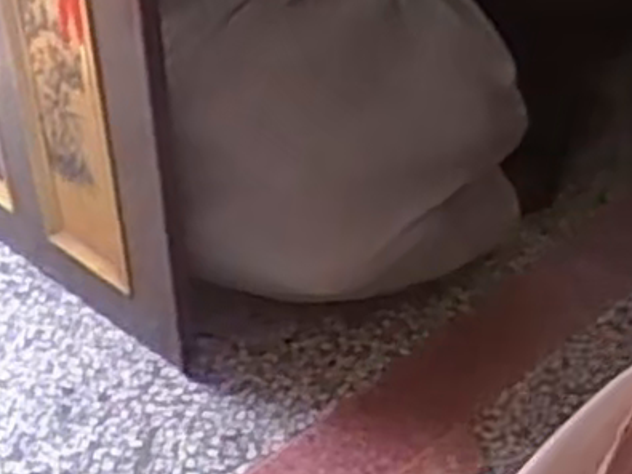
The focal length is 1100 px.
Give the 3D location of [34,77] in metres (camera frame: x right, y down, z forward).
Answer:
(-0.422, -0.238, 1.637)

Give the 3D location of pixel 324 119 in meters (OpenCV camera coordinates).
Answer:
(0.011, -0.172, 1.612)

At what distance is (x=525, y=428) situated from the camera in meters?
1.664

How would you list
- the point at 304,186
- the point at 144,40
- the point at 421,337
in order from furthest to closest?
1. the point at 421,337
2. the point at 304,186
3. the point at 144,40

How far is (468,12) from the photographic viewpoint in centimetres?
185.6

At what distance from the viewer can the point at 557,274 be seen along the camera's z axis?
2.077 meters

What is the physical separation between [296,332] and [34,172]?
509 millimetres

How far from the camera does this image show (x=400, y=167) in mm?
1727

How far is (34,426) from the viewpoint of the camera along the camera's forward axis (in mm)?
1683

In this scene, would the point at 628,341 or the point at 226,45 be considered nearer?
the point at 226,45

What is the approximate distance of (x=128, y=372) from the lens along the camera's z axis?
178.0cm

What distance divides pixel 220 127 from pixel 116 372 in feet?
1.508

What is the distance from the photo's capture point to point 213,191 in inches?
66.16

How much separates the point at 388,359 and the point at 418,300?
0.190 meters

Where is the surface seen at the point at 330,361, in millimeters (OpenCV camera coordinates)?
(23, 204, 1815)

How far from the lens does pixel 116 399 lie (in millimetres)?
1735

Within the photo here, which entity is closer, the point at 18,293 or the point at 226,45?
the point at 226,45

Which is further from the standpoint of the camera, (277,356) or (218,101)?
(277,356)

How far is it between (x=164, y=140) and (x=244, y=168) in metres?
0.130

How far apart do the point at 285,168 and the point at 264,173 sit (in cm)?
3.4

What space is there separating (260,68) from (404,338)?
0.561 meters

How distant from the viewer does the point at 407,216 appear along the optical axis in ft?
5.986

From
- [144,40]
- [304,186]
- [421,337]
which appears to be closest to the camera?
[144,40]
